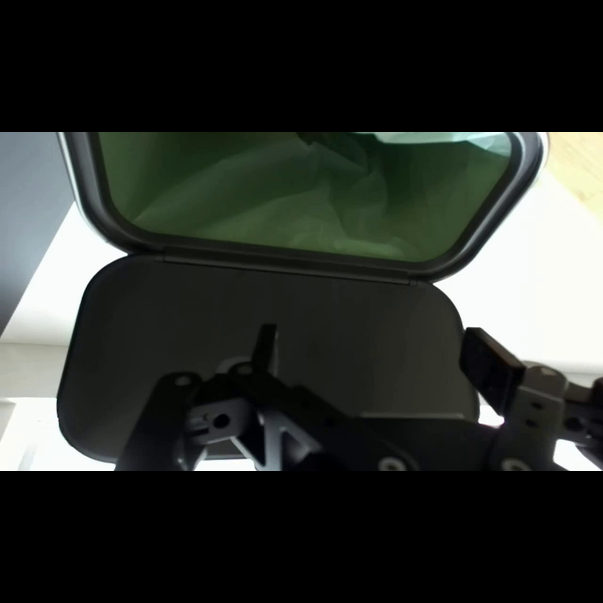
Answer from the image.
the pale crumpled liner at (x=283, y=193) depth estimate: 25 centimetres
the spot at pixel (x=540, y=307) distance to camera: 68 centimetres
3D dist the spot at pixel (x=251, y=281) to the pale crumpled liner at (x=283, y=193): 8 centimetres
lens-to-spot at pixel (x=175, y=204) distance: 21 centimetres
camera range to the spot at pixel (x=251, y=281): 21 centimetres
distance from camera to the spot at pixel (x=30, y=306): 54 centimetres
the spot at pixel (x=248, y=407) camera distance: 11 centimetres
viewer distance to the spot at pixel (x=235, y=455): 17 centimetres
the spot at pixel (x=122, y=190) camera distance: 19 centimetres
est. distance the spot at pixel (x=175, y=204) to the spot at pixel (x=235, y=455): 15 centimetres
